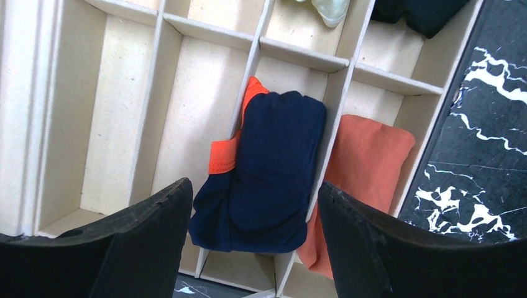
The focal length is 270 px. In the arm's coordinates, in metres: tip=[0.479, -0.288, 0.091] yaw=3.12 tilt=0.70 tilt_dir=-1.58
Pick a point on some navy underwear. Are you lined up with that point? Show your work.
Navy underwear: at (273, 167)
Going straight down, the gripper lands at: (254, 175)
Gap right in the picture ≈ 0.012 m
Gap up in the picture ≈ 0.005 m
Picture right, in the arm's axes = (cos(yaw), sin(yaw)) = (cos(3.12), sin(3.12)) = (-1.000, 0.022)
Picture up, in the arm's axes = (-sin(yaw), cos(yaw)) = (-0.022, -1.000)
Move = gap right * picture right + gap up * picture up = 0.012 * (-1.000, 0.022) + 0.005 * (-0.022, -1.000) = (-0.012, -0.005) m
Goal = tip + move = (0.479, -0.288) + (-0.012, -0.005) = (0.467, -0.293) m
Length of the move = sqrt((-0.012)^2 + (-0.005)^2) = 0.013 m
Lined up (within 0.02 m)? 0.013 < 0.02, so yes
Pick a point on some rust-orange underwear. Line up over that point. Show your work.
Rust-orange underwear: at (363, 161)
Going straight down, the gripper lands at: (254, 175)
Gap right in the picture ≈ 0.067 m
Gap up in the picture ≈ 0.008 m
Picture right, in the arm's axes = (cos(yaw), sin(yaw)) = (cos(3.12), sin(3.12)) = (-1.000, 0.022)
Picture up, in the arm's axes = (-sin(yaw), cos(yaw)) = (-0.022, -1.000)
Move = gap right * picture right + gap up * picture up = 0.067 * (-1.000, 0.022) + 0.008 * (-0.022, -1.000) = (-0.067, -0.007) m
Goal = tip + move = (0.479, -0.288) + (-0.067, -0.007) = (0.412, -0.295) m
Length of the move = sqrt((-0.067)^2 + (-0.007)^2) = 0.067 m
Lined up to begin with (within 0.02 m)? 0.067 >= 0.02, so no
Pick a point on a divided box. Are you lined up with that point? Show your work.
Divided box: at (118, 124)
Going straight down, the gripper lands at: (254, 175)
Gap right in the picture ≈ -0.110 m
Gap up in the picture ≈ 0.028 m
Picture right, in the arm's axes = (cos(yaw), sin(yaw)) = (cos(3.12), sin(3.12)) = (-1.000, 0.022)
Picture up, in the arm's axes = (-sin(yaw), cos(yaw)) = (-0.022, -1.000)
Move = gap right * picture right + gap up * picture up = -0.110 * (-1.000, 0.022) + 0.028 * (-0.022, -1.000) = (0.109, -0.030) m
Goal = tip + move = (0.479, -0.288) + (0.109, -0.030) = (0.588, -0.318) m
Length of the move = sqrt(0.109^2 + (-0.030)^2) = 0.113 m
Lined up (within 0.02 m)? 0.113 >= 0.02, so no
